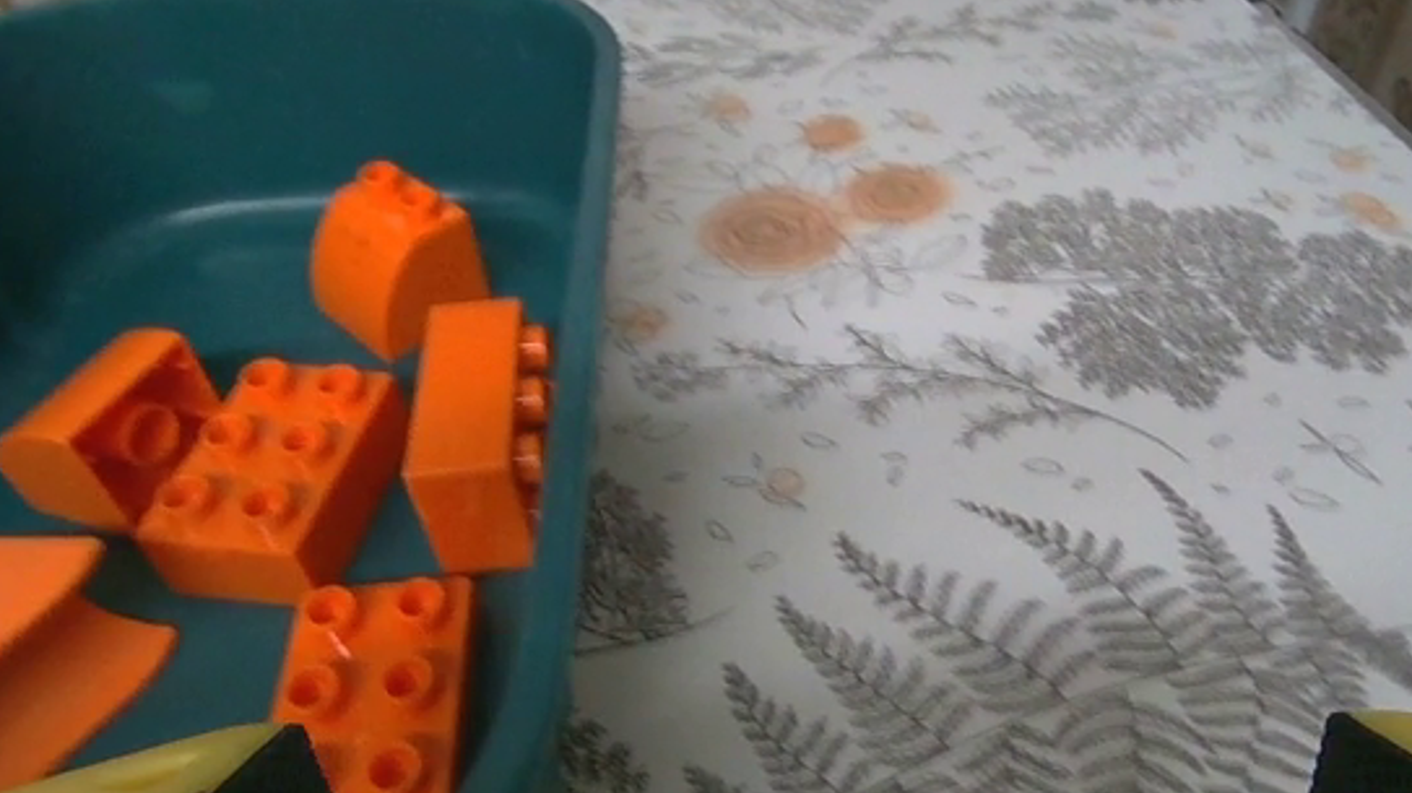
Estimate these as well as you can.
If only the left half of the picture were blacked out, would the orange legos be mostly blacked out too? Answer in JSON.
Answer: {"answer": "yes"}
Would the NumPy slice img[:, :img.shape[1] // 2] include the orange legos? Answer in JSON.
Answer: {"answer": "yes"}
